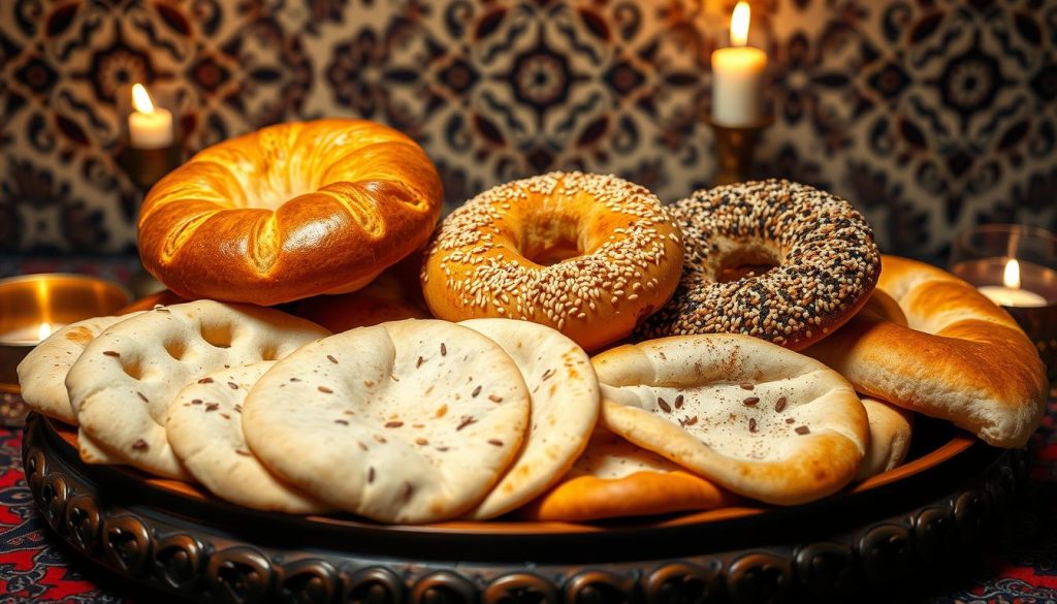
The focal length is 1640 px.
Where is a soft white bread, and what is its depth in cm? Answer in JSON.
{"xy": [738, 413], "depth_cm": 68.8}
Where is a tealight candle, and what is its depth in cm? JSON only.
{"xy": [1012, 290], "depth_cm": 87.4}
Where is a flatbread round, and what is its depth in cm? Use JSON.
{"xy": [392, 419], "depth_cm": 66.6}
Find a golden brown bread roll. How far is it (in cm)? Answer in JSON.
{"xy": [291, 213], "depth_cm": 73.8}
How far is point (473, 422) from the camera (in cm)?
65.3
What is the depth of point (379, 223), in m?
0.739
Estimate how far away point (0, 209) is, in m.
1.068
